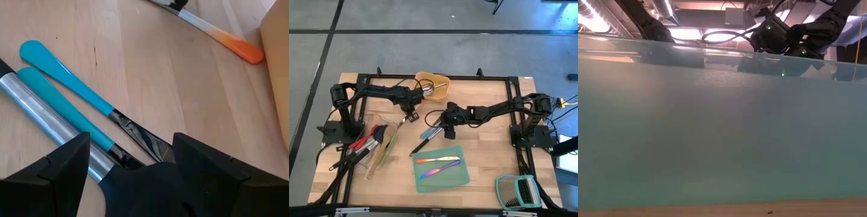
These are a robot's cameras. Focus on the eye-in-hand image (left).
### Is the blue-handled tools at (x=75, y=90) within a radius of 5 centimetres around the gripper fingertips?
No

